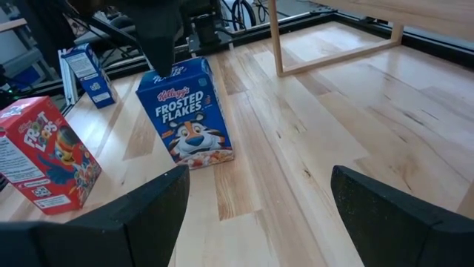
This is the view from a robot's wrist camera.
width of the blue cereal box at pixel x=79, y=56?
5.5cm
